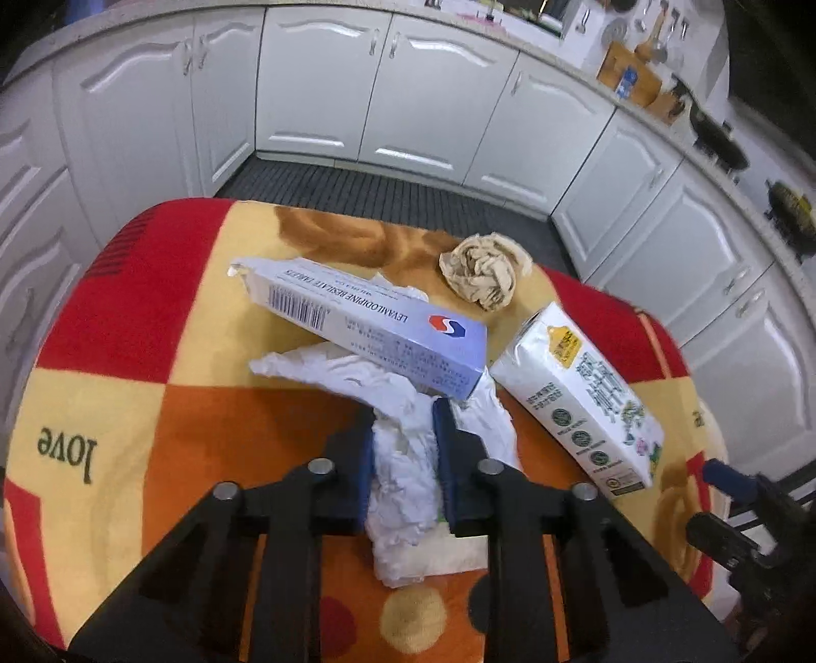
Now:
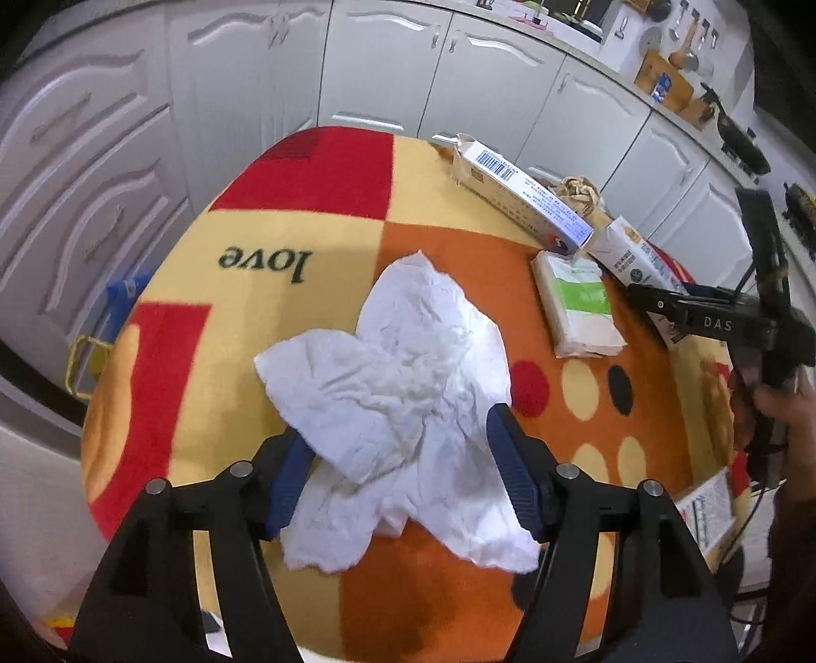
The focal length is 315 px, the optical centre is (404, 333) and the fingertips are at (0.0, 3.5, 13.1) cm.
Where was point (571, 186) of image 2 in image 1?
[471, 258]
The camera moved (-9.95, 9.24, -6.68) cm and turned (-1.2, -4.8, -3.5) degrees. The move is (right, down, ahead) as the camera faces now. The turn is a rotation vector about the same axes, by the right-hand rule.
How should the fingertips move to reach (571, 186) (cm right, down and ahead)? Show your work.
Same point in image 1: (471, 258)
Lens distortion: too large to triangulate
Estimated depth ≈ 23.7 cm
Right of the camera ≈ 15.5 cm
Down from the camera ≈ -13.6 cm
From the fingertips = (right, down, depth) - fingertips = (15.5, -13.6, 23.7) - (0.0, 3.5, 13.1) = (15.5, -17.1, 10.6) cm
Between the fingers? no
